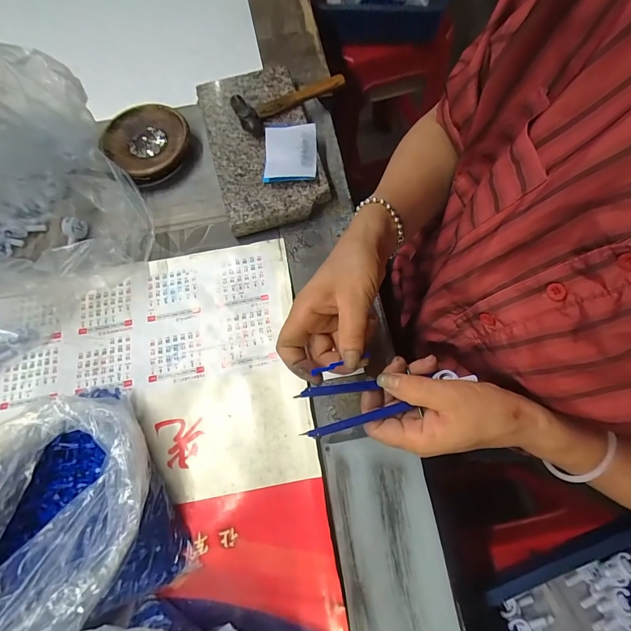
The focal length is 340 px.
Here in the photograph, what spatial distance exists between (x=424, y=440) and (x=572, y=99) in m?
0.245

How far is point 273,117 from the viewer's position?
45.1 centimetres

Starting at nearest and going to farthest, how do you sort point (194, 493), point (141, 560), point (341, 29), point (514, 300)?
point (514, 300), point (141, 560), point (194, 493), point (341, 29)

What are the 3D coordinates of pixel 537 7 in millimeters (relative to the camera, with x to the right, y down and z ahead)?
(133, -185, 200)

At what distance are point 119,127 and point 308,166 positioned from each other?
0.276m

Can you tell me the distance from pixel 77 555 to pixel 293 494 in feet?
0.587

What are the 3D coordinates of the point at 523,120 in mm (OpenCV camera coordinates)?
(160, -151, 257)

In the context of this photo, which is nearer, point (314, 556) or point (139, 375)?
point (314, 556)

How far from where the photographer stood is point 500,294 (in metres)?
0.260

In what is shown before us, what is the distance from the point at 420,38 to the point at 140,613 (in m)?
1.020

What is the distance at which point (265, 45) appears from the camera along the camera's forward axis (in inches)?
20.73

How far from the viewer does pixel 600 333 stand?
0.201m

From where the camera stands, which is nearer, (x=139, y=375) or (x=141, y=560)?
(x=141, y=560)

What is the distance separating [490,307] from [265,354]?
230 mm

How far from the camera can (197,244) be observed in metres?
0.429

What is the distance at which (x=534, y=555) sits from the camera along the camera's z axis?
450 mm

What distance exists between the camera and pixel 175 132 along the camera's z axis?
0.467m

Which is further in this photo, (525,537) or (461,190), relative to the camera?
(525,537)

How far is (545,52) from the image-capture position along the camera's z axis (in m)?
0.223

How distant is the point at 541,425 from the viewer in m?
0.251

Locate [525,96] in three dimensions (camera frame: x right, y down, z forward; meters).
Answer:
(0.155, -0.162, 0.246)

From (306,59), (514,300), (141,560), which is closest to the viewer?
(514,300)

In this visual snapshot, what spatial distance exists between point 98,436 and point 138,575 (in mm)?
125
